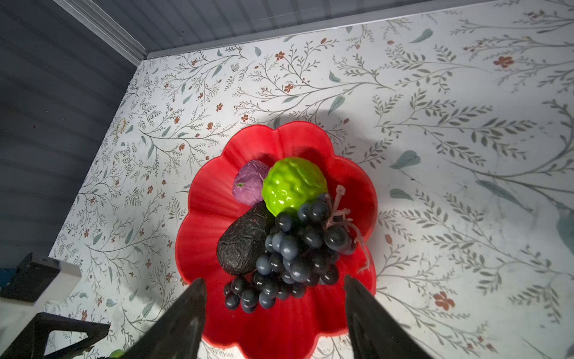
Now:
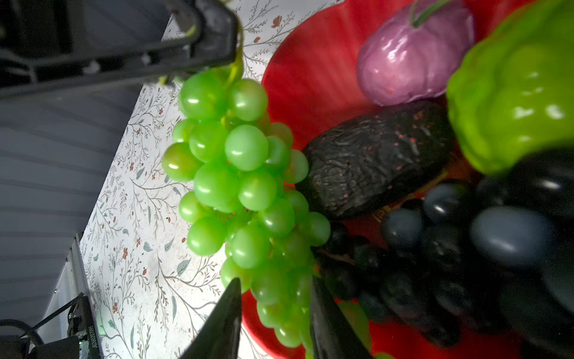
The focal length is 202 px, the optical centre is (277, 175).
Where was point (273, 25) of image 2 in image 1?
[207, 127]
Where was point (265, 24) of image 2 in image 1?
[202, 126]
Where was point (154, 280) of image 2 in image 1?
[120, 329]
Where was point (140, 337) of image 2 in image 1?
out of view
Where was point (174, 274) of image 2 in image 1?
[140, 317]
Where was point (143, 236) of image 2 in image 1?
[105, 294]
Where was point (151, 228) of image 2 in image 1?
[114, 285]
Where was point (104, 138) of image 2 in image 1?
[51, 209]
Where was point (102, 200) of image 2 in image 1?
hidden
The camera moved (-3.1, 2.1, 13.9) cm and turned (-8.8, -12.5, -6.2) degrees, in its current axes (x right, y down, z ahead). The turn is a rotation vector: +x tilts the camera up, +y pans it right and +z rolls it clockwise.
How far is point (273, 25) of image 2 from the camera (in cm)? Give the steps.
Match in image 1: (207, 127)
Lens distortion: small, but non-square pixels can throw off triangulation
Estimated depth ≈ 25.5 cm
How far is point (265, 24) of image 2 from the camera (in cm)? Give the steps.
Match in image 1: (202, 126)
Lens distortion: small, but non-square pixels can throw off triangulation
Estimated depth ≈ 26.6 cm
